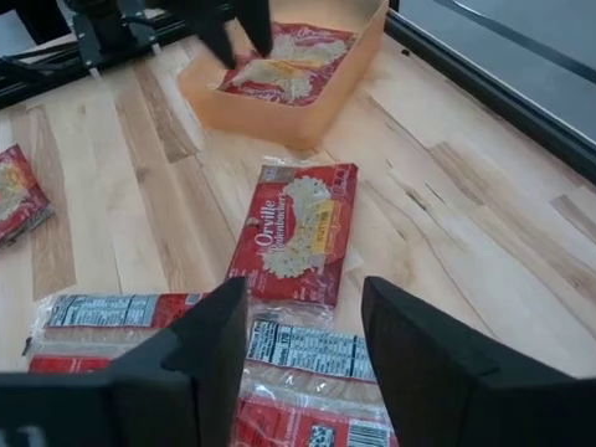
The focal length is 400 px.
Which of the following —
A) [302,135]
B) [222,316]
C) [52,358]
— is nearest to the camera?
[222,316]

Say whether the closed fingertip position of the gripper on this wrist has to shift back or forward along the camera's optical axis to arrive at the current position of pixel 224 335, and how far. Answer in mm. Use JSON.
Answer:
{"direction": "back", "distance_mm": 33}

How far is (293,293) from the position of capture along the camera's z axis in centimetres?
33.9

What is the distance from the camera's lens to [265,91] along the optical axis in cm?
51.1

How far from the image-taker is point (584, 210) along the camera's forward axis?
14.98 inches

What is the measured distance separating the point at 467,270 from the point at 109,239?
1.160ft

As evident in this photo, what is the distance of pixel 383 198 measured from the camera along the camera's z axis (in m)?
0.414

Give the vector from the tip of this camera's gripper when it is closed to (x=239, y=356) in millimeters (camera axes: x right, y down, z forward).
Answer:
(-17, 12, -14)

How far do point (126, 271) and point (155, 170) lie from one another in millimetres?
139

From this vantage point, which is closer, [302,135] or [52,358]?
[52,358]

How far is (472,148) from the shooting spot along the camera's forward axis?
1.448 feet

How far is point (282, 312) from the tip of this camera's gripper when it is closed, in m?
0.247

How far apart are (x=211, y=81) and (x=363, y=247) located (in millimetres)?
294

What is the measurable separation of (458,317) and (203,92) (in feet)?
1.133

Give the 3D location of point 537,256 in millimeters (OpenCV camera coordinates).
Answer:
(204, 28, 358)

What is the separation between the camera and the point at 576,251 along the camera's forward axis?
1.170 feet

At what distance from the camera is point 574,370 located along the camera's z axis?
30.0 centimetres

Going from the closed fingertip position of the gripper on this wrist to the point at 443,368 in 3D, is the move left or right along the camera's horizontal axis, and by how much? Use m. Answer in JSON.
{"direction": "right", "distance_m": 0.021}

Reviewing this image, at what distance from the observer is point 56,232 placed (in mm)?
434

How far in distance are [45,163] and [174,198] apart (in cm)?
21.3

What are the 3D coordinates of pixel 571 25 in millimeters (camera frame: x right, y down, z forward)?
(1409, -1024, 2184)

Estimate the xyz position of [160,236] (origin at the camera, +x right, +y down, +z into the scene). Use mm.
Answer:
(-144, 14, 415)

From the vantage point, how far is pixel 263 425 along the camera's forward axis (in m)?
0.289

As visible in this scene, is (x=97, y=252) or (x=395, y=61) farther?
(x=395, y=61)

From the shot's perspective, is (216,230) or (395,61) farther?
(395,61)

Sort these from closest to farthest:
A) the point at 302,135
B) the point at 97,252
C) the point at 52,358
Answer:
the point at 52,358
the point at 97,252
the point at 302,135
